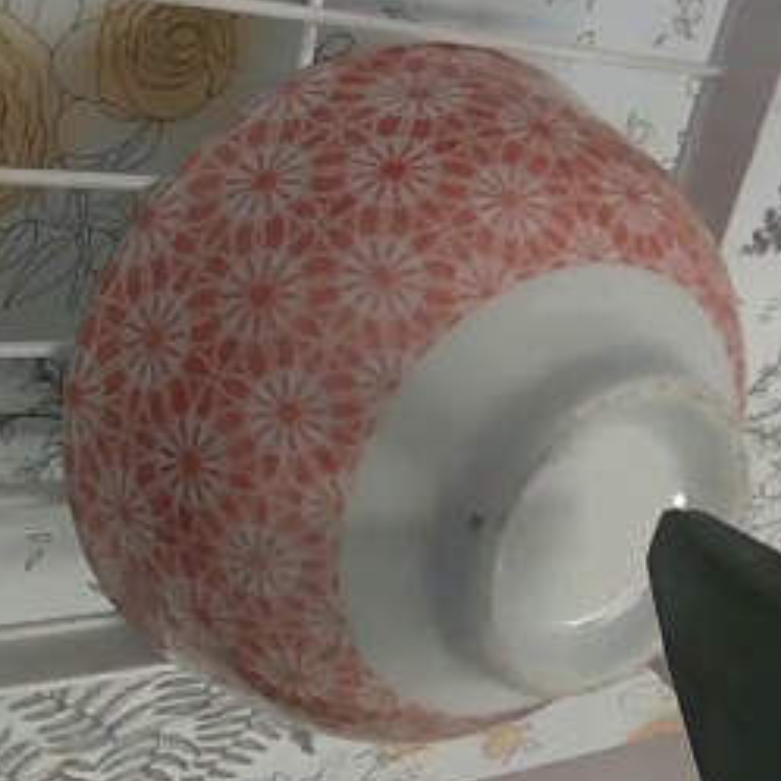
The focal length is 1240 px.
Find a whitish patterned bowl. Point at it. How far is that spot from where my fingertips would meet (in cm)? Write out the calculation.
Where the fingertips would meet: at (290, 530), depth: about 14.9 cm
Whitish patterned bowl: at (406, 368), depth: about 15.5 cm
Forward = object depth - fingertip depth = 15.5 - 14.9 = 0.6 cm
Right of the fingertips: about 1.4 cm
Down from the fingertips: about -2.0 cm
Straight-line distance = sqrt(forward^2 + right^2 + down^2) = sqrt(0.6^2 + 1.4^2 + (-2.0)^2) = 2.5 cm
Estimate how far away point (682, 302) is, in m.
0.171
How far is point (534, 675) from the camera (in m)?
0.169
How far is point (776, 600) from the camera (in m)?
0.110
